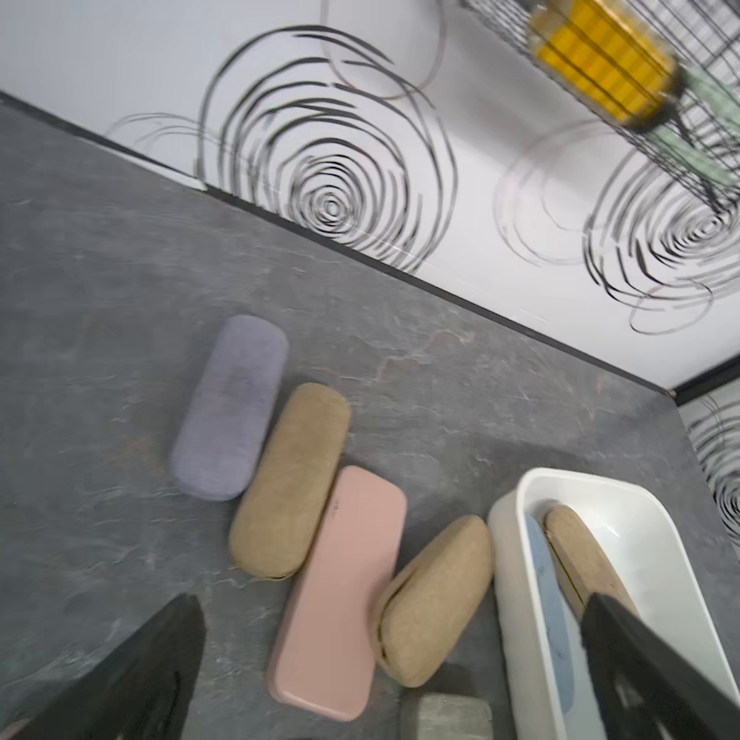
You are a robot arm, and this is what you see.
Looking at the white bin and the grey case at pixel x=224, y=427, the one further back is the white bin.
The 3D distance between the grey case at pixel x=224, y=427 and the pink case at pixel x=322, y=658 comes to 168 millimeters.
